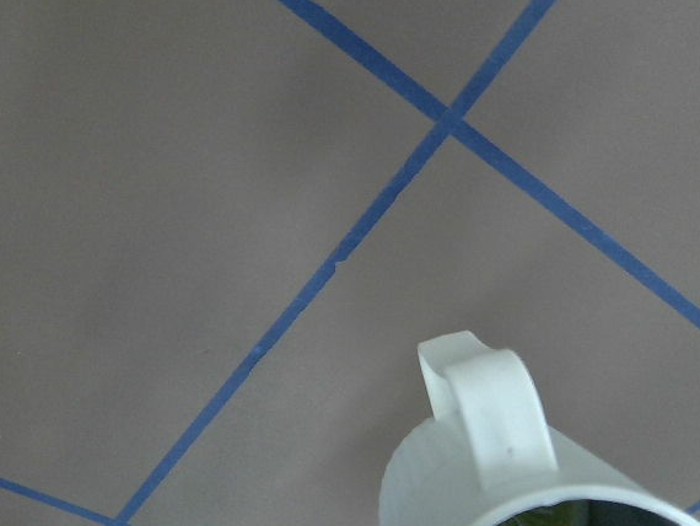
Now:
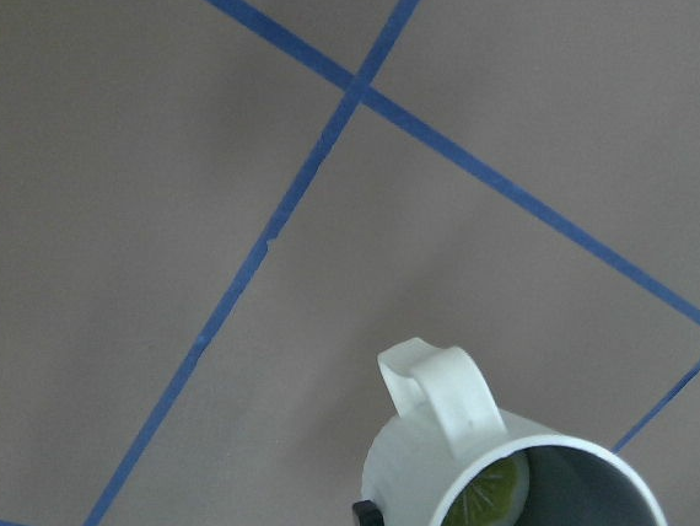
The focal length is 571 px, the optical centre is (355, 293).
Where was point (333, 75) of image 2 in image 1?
[425, 104]
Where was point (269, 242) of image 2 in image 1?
[337, 264]
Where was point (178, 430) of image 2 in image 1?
[223, 434]
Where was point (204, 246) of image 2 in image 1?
[272, 260]
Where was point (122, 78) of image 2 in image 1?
[213, 88]
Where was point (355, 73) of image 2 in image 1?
[449, 105]
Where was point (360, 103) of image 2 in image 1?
[449, 136]
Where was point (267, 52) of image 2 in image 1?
[361, 75]
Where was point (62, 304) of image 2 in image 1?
[128, 299]
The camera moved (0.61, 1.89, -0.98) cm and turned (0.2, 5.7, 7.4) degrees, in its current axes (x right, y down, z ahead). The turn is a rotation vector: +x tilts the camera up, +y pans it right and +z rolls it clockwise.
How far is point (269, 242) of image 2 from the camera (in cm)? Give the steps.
In image 1: (337, 264)
Lens distortion: small
Without the rotation = (337, 264) rotated by (-0.2, -5.7, -7.4) degrees = (276, 272)
Shift in y = 272 - 242 = 30 px
Pixels from centre = 272 - 293 = -21 px
Depth = (focal length * move down - pixels from centre * move ahead) / shift = (571 * 1.89 - (-21) * (-0.98)) / 30 = (1079.19 - 20.58) / 30 = 1058.61 / 30 = 35.3 cm
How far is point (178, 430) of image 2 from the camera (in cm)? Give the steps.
In image 1: (223, 434)
Lens distortion: small
Without the rotation = (223, 434) rotated by (-0.2, -5.7, -7.4) degrees = (182, 460)
Shift in y = 460 - 430 = 30 px
Pixels from centre = 460 - 293 = 167 px
Depth = (focal length * move down - pixels from centre * move ahead) / shift = (571 * 1.89 - 167 * (-0.98)) / 30 = (1079.19 - (-163.66)) / 30 = 1242.85 / 30 = 41.4 cm
